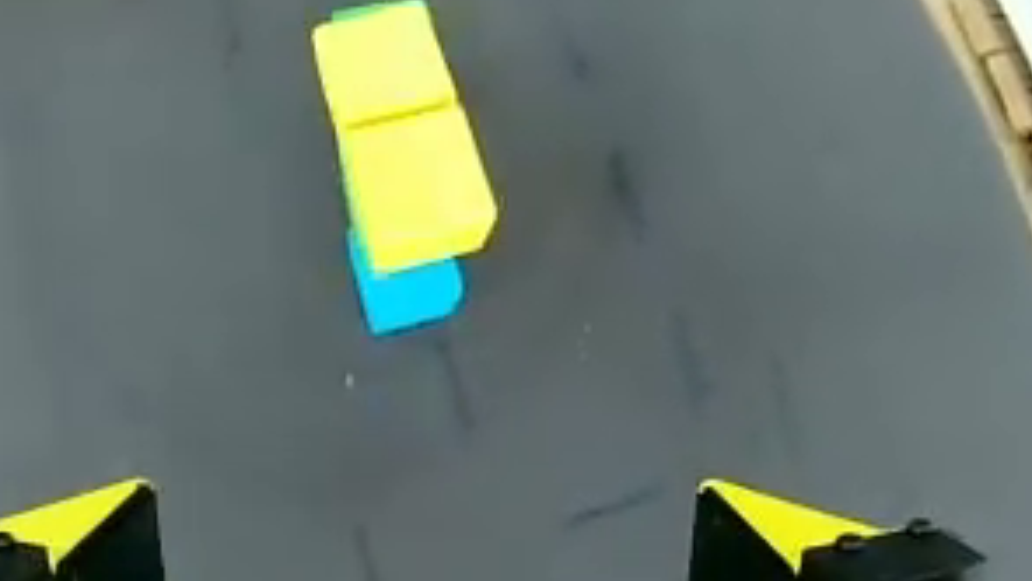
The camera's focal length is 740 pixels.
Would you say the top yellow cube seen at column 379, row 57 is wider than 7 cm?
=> No
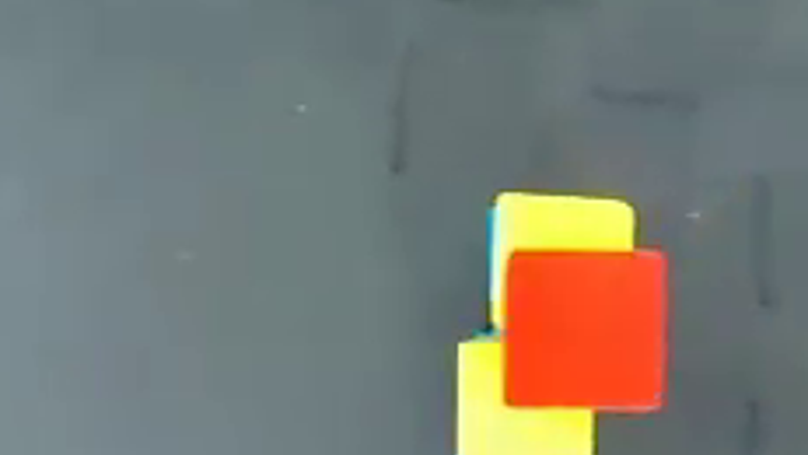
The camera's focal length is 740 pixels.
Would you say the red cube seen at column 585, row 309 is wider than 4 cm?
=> No
